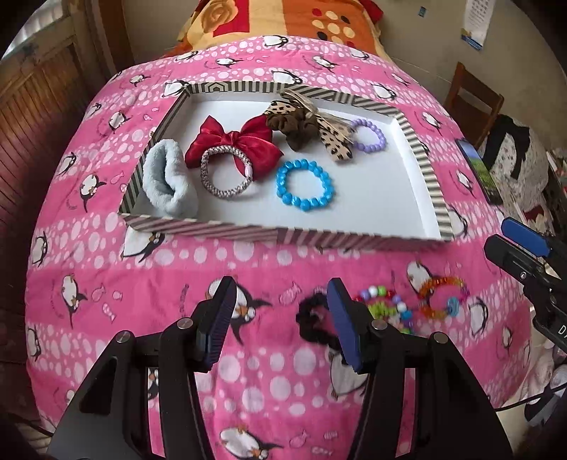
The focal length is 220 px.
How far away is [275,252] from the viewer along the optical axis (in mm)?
193

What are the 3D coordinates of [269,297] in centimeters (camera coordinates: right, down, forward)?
(-0.9, 5.5, 17.6)

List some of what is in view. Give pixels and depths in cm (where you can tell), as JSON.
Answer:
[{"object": "black scrunchie", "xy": [312, 324], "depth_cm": 15.0}, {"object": "pink blanket", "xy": [247, 262], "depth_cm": 18.7}, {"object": "blue bracelet", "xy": [305, 183]}]

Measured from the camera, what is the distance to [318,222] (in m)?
0.209

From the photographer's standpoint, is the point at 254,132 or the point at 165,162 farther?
the point at 254,132

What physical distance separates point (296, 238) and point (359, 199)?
0.311 ft

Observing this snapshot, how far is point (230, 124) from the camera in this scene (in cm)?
25.7

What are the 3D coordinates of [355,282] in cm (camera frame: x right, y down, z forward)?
(6.8, 4.6, 18.8)

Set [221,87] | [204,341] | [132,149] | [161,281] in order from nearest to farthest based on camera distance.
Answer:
1. [204,341]
2. [161,281]
3. [132,149]
4. [221,87]

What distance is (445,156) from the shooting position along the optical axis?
29.1 centimetres

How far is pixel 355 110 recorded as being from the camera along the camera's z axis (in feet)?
0.933

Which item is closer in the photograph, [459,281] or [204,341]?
[204,341]

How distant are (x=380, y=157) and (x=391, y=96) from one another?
7.79 inches

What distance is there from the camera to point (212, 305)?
9.0 cm

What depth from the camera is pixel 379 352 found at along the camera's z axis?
0.062m

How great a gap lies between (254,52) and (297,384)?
1.696ft

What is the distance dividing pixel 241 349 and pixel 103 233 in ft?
0.609

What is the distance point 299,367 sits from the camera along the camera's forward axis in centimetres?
15.4
